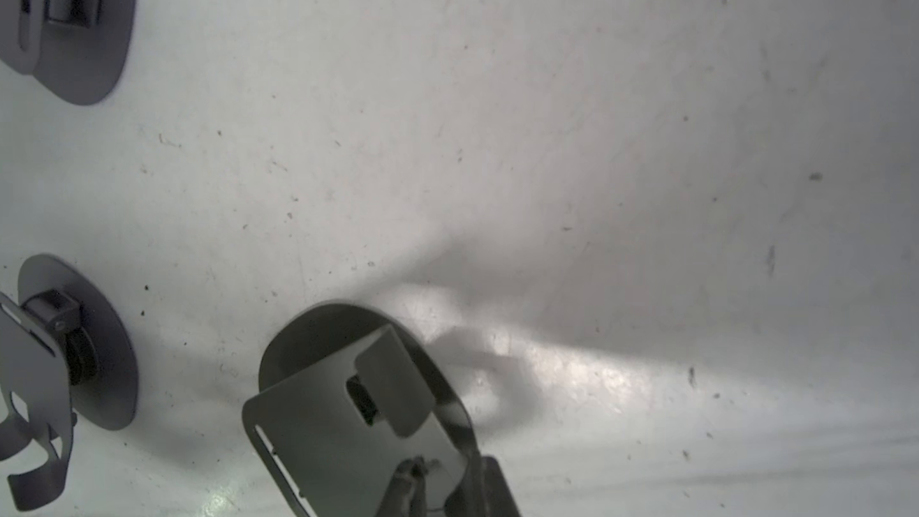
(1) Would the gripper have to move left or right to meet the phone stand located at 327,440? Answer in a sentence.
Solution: Relative to the end effector, the phone stand located at 327,440 falls on the left.
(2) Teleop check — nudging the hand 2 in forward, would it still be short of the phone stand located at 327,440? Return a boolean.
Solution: false
